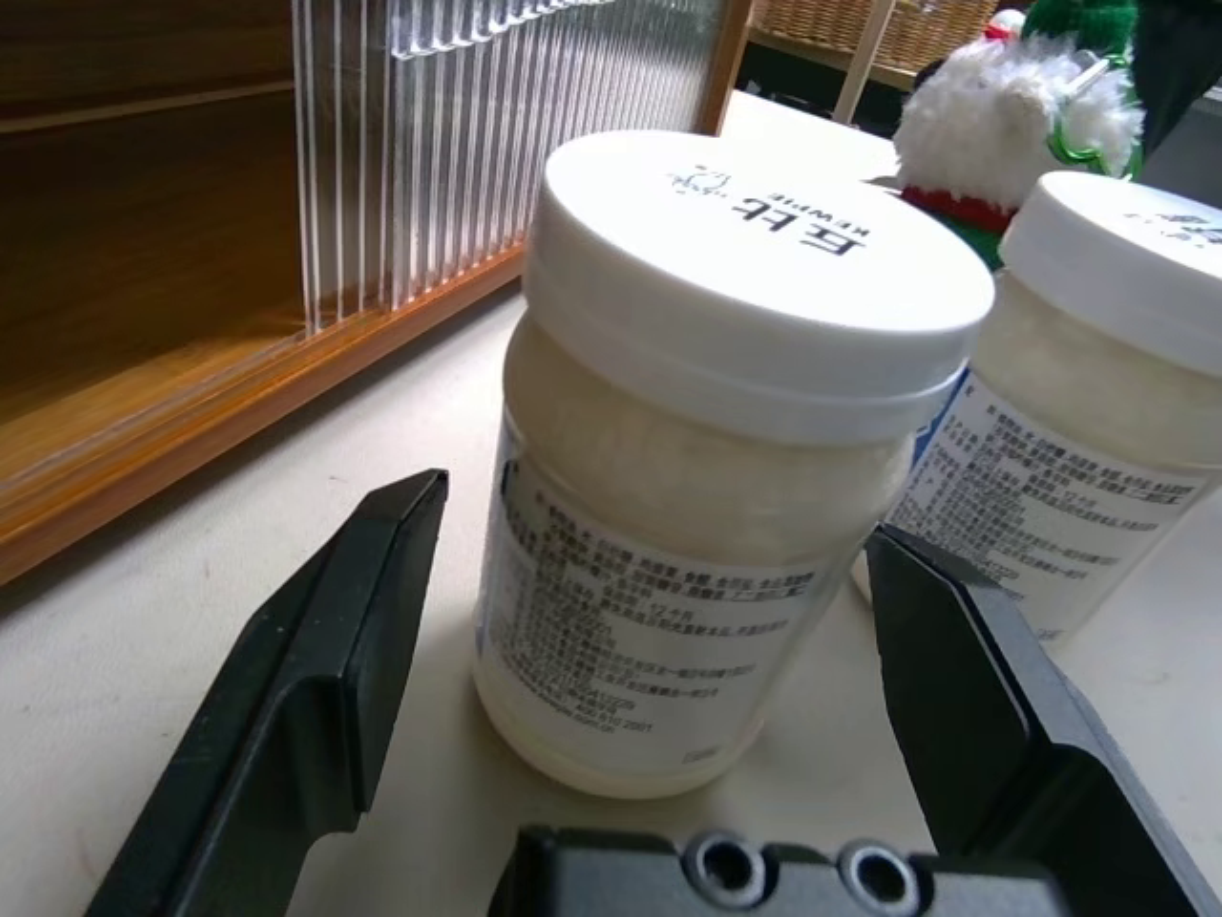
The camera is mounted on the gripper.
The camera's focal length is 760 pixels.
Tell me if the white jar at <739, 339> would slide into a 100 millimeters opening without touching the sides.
Yep

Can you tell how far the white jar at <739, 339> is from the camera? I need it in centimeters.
Close to 7.0 centimeters.

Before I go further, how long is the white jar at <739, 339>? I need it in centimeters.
I'd put the white jar at <739, 339> at 9.5 centimeters.

